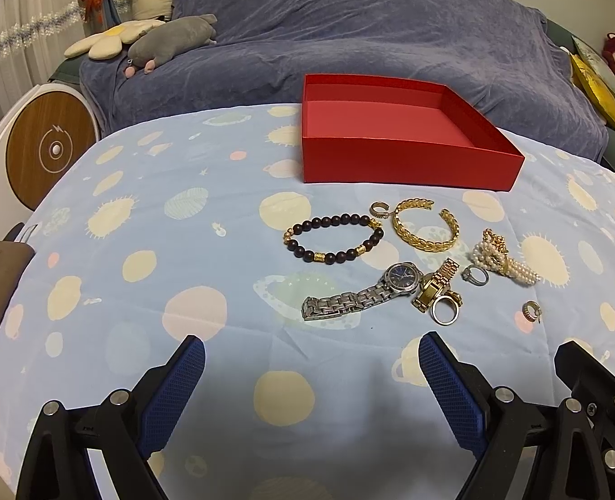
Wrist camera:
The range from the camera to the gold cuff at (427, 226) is 226 millimetres.
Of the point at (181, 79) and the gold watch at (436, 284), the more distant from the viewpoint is the point at (181, 79).
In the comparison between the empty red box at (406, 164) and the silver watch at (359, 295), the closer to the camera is the silver watch.
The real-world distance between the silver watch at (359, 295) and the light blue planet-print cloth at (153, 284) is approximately 156 millimetres.
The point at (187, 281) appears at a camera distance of 196 millimetres.
